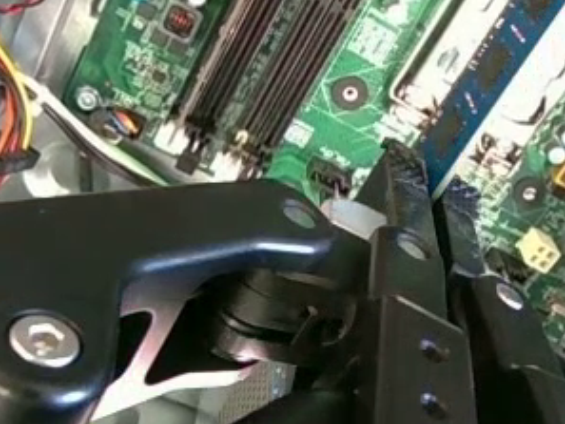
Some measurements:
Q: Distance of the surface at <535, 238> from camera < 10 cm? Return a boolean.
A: false
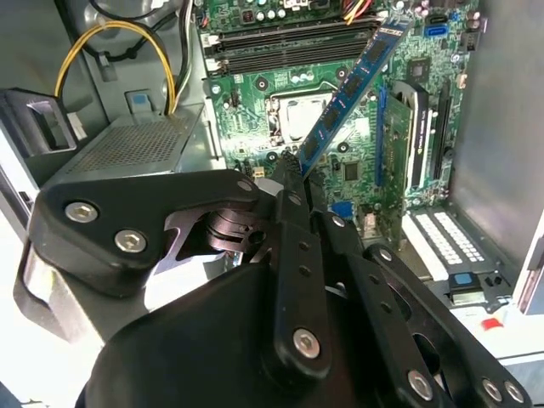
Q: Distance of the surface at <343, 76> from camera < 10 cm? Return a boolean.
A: false
